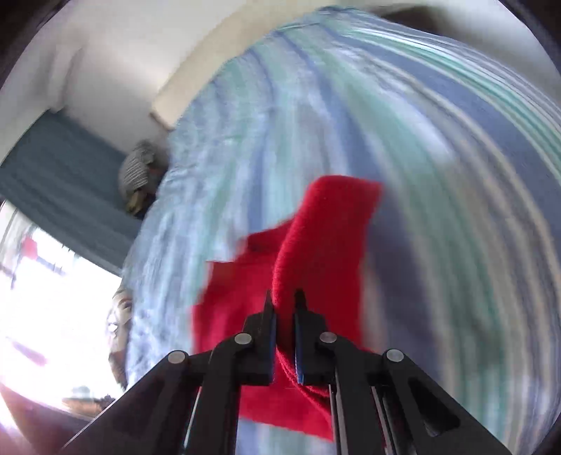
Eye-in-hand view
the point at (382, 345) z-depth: 0.159 meters.
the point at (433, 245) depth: 0.158 meters.
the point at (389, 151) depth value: 0.226 meters.
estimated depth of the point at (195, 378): 0.061 meters.
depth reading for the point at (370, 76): 0.322 meters.
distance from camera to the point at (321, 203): 0.134 meters.
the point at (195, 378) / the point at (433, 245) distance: 0.196 meters.
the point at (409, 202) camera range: 0.188 meters.
